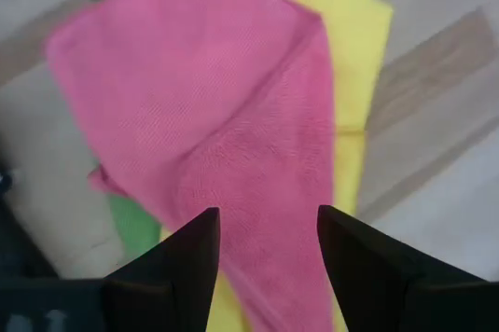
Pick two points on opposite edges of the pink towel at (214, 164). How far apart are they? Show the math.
Physical size ≈ 15.6 cm
Edge pixels: (100, 164), (333, 164)
Size in pixels = 333 - 100 = 233 px
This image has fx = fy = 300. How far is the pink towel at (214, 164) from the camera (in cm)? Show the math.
Depth = focal length × physical size / size in pixels = 300 × 15.6 / 233 = 20.1 cm
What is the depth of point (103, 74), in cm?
18.6
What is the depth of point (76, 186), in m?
0.221
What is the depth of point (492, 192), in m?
0.266
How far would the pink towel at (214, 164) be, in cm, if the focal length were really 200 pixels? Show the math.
Depth = focal length × physical size / size in pixels = 200 × 15.6 / 233 = 13.4 cm
